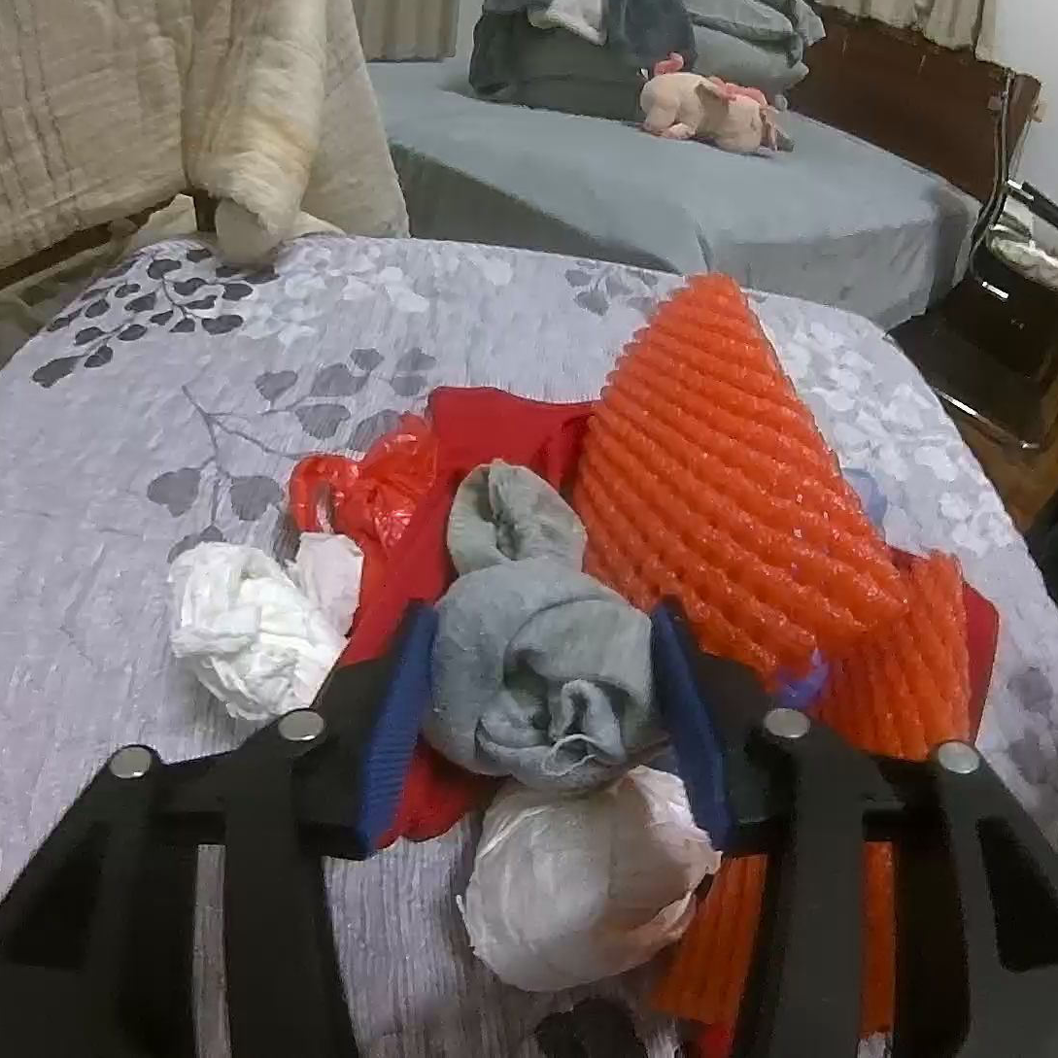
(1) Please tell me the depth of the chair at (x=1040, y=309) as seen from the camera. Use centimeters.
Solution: Approximately 103.8 centimeters.
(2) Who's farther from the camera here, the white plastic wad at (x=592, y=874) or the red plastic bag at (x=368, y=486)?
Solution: That would be the red plastic bag.
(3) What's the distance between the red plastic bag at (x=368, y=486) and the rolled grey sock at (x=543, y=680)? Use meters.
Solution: Roughly 0.085 meters.
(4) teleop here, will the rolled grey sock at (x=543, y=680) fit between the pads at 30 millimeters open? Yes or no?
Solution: No.
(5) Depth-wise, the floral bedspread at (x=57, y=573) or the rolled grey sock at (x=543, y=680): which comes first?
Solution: It's the rolled grey sock.
